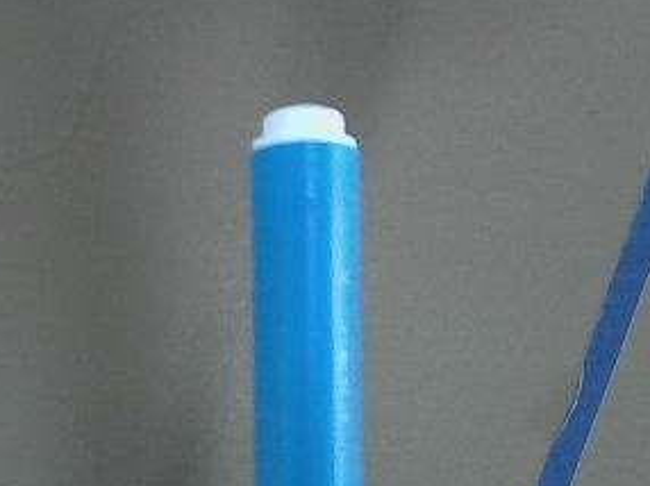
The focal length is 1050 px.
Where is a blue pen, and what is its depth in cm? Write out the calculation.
Location: (305, 157)
Endpoints: (257, 463), (359, 462)
Size in pixels = √((359 − 257)² + (463 − 462)²) = 102 px
Physical size ≈ 1.5 cm
Distance = focal length × physical size ÷ size in pixels = 1050 × 1.5 ÷ 102 = 15.4 cm
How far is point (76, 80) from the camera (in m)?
0.309
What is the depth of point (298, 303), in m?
0.155
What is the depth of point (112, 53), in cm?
30.6
